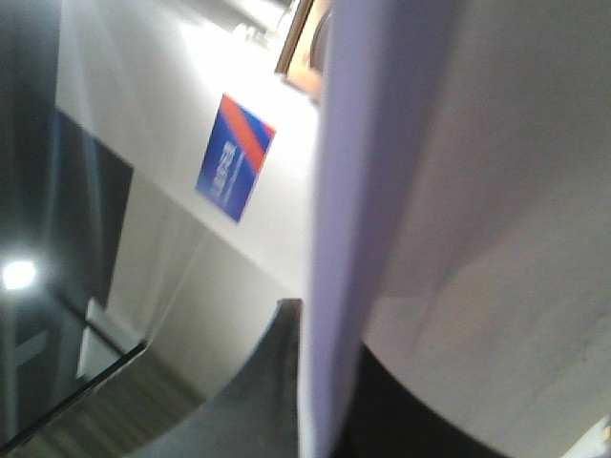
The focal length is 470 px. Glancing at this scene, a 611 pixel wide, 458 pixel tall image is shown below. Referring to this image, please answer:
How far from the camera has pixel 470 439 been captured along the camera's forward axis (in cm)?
6.3

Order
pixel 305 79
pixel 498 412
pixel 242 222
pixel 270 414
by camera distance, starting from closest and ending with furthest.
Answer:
pixel 270 414 → pixel 498 412 → pixel 305 79 → pixel 242 222

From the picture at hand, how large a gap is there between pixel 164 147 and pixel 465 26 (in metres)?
2.231

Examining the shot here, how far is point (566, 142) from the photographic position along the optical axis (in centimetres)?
22.1

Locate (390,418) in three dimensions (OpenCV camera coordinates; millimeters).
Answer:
(13, 30, 69)

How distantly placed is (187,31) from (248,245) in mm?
984

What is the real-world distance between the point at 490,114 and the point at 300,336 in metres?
0.171

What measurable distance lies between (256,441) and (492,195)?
8.26 inches

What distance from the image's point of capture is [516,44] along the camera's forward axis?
8.57 inches

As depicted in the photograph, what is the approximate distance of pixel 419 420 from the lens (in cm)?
6.9

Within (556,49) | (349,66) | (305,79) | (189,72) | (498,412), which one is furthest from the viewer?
(189,72)

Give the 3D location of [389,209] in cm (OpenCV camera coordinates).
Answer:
(4.4, -0.2, 24.3)

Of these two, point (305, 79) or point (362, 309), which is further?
point (305, 79)

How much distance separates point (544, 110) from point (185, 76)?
204.2cm

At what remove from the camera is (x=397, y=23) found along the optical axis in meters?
0.203

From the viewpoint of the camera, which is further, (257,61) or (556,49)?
(257,61)

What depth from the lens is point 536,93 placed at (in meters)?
0.218

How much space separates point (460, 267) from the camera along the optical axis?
0.885 ft

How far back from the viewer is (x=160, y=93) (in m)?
2.186

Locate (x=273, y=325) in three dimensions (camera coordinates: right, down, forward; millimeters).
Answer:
(-6, 23, 97)

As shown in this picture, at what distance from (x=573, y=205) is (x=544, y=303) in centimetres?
10.2

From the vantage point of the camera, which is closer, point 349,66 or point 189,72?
point 349,66

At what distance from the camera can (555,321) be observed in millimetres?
370
